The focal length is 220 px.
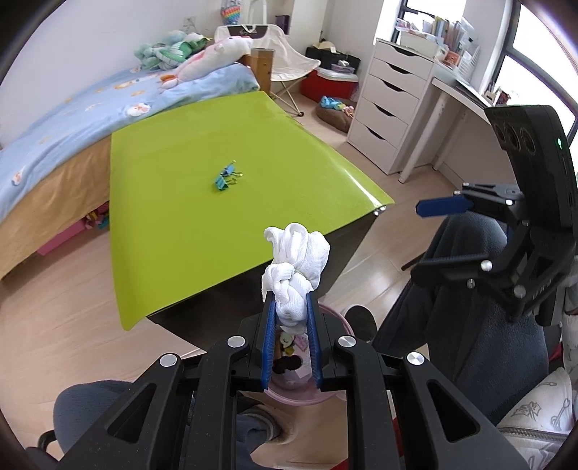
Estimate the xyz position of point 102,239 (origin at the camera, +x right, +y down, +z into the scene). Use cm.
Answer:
(-76.9, -2.1, 65.8)

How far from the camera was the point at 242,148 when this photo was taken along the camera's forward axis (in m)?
0.40

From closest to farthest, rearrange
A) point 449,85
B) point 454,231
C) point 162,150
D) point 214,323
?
1. point 454,231
2. point 214,323
3. point 162,150
4. point 449,85

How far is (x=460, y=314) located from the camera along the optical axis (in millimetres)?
216

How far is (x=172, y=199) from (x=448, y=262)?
1.157ft

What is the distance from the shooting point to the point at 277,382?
18.76 inches

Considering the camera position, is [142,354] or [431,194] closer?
[142,354]

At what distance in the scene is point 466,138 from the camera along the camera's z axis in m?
0.96

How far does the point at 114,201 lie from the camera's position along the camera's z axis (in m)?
0.30

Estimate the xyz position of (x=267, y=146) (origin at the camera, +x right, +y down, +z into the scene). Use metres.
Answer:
(-0.049, -0.197, 0.416)

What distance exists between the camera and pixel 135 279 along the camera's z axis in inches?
9.04

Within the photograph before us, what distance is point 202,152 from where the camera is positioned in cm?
38.3

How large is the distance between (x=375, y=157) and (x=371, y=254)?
2.080 feet

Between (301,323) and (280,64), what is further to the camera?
(280,64)

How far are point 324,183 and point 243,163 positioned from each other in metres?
0.15

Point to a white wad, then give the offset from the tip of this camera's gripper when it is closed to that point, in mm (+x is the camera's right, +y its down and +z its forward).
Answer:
[294,268], offset (2, -21, 3)

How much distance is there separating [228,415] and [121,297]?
27.4cm

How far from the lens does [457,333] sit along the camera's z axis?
0.703 feet
